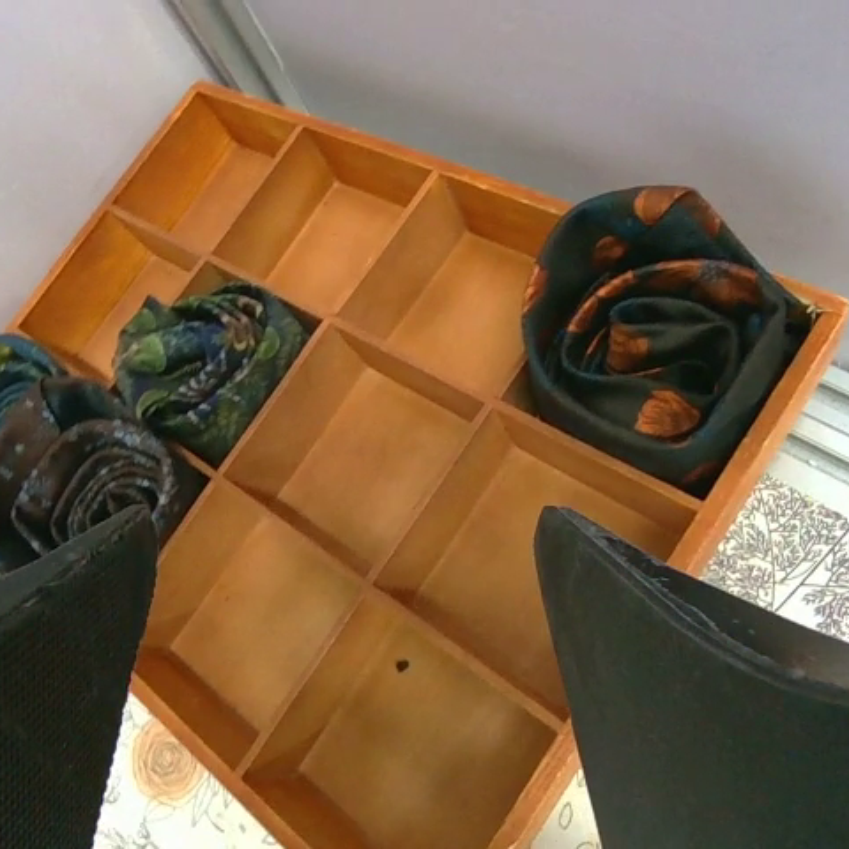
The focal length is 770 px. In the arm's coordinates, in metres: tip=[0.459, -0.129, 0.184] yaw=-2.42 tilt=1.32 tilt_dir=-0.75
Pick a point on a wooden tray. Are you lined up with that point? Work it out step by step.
Wooden tray: at (347, 671)
Where the gripper would land, going straight down: (518, 650)
Offset right in the picture ≈ -0.066 m
Offset up in the picture ≈ -0.006 m
Picture right, in the arm's axes = (cos(yaw), sin(yaw)) = (cos(-2.42), sin(-2.42)) = (-0.751, -0.661)
Picture up, in the arm's axes = (-sin(yaw), cos(yaw)) = (0.661, -0.751)
Move = offset right * picture right + offset up * picture up = -0.066 * (-0.751, -0.661) + (-0.006) * (0.661, -0.751) = (0.046, 0.048) m
Goal = tip + move = (0.459, -0.129) + (0.046, 0.048) = (0.505, -0.081) m
Distance to move = sqrt(0.046^2 + 0.048^2) = 0.066 m
Lined up (within 0.02 m)? 0.066 >= 0.02, so no
